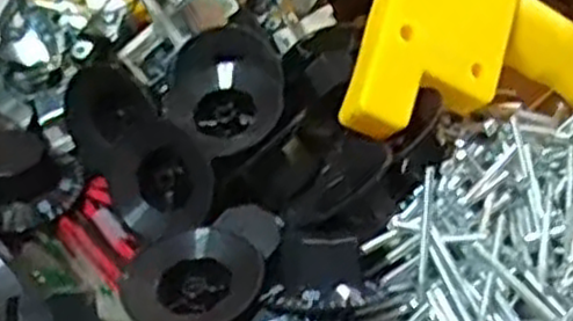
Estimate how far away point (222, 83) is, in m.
0.346
